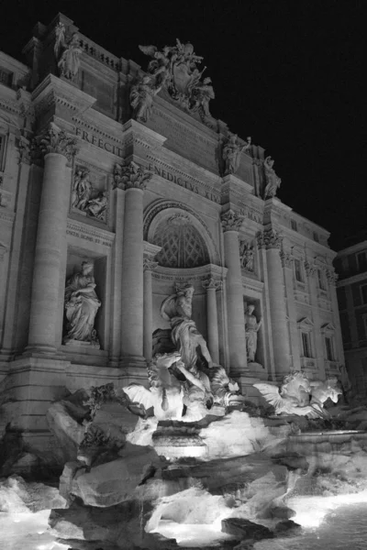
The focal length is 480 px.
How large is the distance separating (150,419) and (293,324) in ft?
53.1

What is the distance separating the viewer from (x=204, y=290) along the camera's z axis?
20.9m

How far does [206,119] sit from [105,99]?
6065 millimetres

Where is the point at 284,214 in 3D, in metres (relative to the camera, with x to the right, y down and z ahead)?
(5.78, -3.43, 27.27)

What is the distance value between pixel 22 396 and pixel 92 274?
504cm

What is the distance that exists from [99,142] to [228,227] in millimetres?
7171

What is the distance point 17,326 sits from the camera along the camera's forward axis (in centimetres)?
1422

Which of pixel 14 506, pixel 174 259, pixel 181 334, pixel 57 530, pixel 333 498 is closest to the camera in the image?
pixel 57 530

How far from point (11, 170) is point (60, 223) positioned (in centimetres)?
252

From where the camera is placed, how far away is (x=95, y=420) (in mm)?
10078

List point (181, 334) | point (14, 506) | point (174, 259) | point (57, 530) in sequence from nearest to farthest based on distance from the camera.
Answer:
point (57, 530) < point (14, 506) < point (181, 334) < point (174, 259)

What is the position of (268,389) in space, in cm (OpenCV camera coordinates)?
(308, 415, 1736)

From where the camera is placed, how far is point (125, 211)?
1752cm

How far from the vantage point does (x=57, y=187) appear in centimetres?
1515

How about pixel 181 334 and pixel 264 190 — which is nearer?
pixel 181 334

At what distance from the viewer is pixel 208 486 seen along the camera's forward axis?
30.3ft

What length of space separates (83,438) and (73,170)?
9814 mm

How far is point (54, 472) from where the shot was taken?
38.2ft

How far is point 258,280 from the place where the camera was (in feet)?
76.2

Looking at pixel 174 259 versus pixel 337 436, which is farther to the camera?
pixel 174 259

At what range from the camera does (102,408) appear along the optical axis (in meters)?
10.4

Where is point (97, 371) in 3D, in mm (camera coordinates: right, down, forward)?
(-2652, 2992, 14773)

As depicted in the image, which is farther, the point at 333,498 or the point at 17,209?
the point at 17,209
